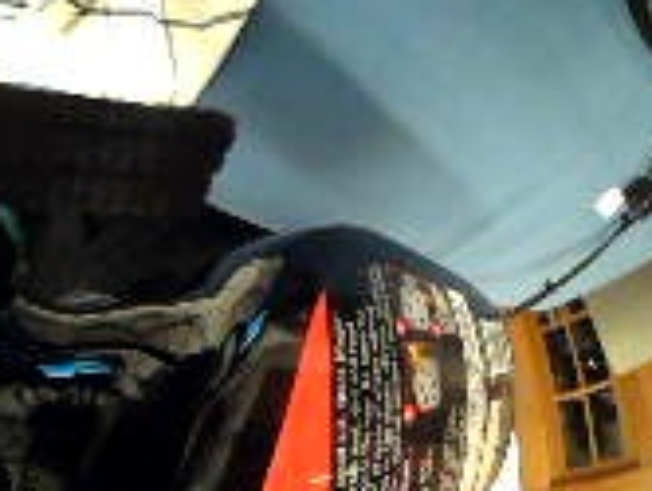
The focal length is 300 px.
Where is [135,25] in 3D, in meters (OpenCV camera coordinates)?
(-0.102, -0.114, 0.114)

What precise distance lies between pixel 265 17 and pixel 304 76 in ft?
0.125

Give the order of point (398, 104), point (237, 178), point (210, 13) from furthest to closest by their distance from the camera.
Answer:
point (237, 178)
point (398, 104)
point (210, 13)

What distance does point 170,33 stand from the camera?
0.391 feet

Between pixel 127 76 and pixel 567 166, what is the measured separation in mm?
299

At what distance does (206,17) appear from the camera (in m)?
0.114

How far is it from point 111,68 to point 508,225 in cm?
31.3

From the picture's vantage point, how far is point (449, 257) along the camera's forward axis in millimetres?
270

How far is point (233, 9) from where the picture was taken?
0.112 meters

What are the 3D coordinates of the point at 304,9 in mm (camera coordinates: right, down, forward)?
(-11, -114, 117)

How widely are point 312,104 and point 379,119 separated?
1.58 inches

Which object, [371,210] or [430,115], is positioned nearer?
[430,115]

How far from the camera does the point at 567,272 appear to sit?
0.268 metres

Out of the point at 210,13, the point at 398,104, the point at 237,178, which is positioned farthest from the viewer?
the point at 237,178

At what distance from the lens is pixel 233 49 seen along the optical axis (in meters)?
0.134

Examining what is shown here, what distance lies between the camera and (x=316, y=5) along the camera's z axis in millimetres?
115

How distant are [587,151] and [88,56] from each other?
13.13 inches

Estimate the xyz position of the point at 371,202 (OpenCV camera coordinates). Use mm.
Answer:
(33, -32, 217)

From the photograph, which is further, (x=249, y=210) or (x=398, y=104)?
(x=249, y=210)

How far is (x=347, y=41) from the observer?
0.422 ft

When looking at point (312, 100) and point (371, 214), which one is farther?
point (371, 214)

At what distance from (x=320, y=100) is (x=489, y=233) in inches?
7.19

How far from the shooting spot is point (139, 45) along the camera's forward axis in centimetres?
12.3
